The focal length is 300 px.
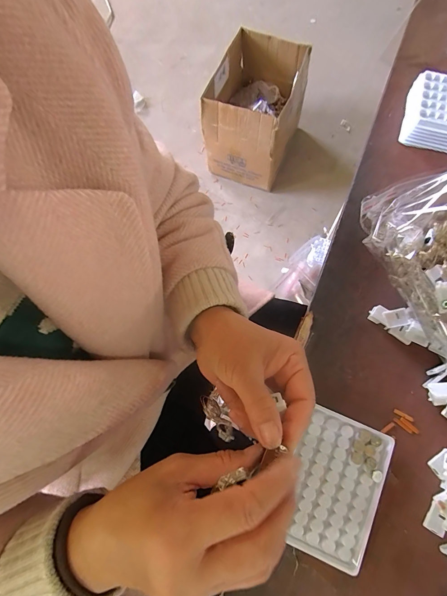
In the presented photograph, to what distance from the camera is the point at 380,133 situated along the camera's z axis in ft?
1.432

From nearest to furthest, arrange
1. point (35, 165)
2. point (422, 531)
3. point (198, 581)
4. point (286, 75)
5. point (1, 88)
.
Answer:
point (198, 581) → point (1, 88) → point (35, 165) → point (422, 531) → point (286, 75)

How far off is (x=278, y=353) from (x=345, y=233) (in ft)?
0.753

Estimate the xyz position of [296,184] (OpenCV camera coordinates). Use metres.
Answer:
(0.316, -0.476, 1.304)

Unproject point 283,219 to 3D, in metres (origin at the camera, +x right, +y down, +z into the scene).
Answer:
(0.244, -0.308, 1.224)

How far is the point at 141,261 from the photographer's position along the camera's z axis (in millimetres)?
248

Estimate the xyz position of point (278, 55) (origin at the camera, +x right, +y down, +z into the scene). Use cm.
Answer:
(20.8, -87.8, 116.6)

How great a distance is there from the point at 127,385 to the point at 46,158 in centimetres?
16.2

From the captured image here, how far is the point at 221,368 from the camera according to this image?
0.734 ft

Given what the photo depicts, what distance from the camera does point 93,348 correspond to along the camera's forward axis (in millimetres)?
242

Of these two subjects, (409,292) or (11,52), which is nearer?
(11,52)

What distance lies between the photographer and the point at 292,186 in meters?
1.308

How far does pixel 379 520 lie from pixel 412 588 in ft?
0.203

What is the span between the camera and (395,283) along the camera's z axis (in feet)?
1.084

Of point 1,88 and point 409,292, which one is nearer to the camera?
point 1,88

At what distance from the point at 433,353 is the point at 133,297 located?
1.047 ft

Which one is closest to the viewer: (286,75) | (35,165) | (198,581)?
(198,581)

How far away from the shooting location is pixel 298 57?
1.117 meters

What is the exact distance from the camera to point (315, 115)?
1542mm

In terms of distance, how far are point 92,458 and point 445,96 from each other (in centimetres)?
65.2

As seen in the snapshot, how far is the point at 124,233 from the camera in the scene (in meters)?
0.232

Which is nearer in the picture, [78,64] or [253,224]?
[78,64]

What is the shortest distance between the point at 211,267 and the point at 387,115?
1.237 feet
